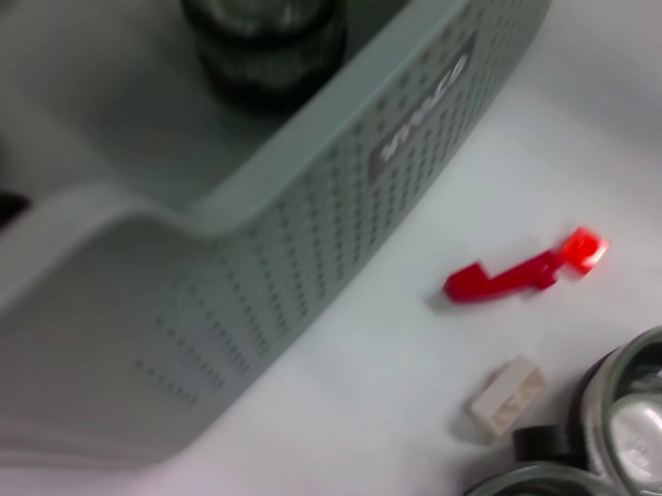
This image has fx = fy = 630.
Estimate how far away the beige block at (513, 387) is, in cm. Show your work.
True span ~ 3.4 cm
Opposite edges: (480, 426), (535, 364)
Span in the image = sqrt((535 - 480)**2 + (426 - 364)**2) = 83 px
Distance = focal length * true span / span in the image = 630 * 3.4 / 83 = 25.8 cm
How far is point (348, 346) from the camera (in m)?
0.28
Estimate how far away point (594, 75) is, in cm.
33.2
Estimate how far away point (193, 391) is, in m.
0.20
